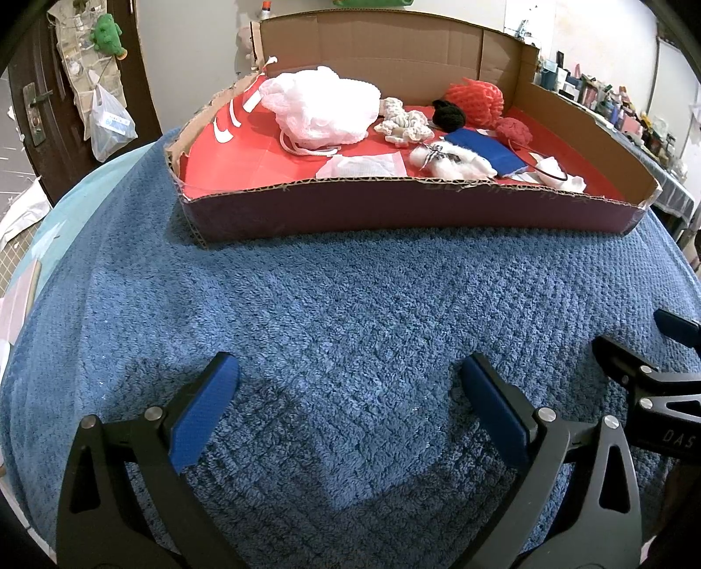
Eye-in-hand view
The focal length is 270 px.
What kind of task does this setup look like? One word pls Sorting
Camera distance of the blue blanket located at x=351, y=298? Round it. around 5 inches
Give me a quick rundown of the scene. A textured blue cover is spread over the work surface, with a low-sided cardboard box at the far side holding a mix of soft items on a red base. Black gripper fingers with blue pads reach in from the bottom and right. Behind it there's a dark door on the left and a cluttered table on the right.
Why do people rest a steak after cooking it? Resting helps the meat hold on to its juices when it's cut.
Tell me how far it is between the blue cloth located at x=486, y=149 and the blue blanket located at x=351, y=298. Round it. around 7 inches
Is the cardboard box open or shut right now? It's open, with its contents exposed.
